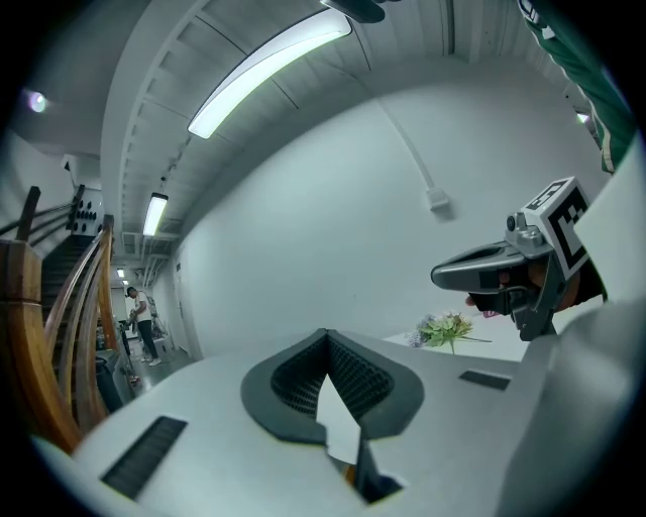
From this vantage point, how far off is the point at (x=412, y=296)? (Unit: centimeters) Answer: 64.6 centimeters
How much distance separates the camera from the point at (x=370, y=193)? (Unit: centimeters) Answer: 74.2 centimeters
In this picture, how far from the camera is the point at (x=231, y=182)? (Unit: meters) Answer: 1.348 meters
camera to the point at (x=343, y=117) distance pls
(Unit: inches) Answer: 31.8 inches
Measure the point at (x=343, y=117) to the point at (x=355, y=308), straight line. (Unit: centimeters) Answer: 121.8 centimeters
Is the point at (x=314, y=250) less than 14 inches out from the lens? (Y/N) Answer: N
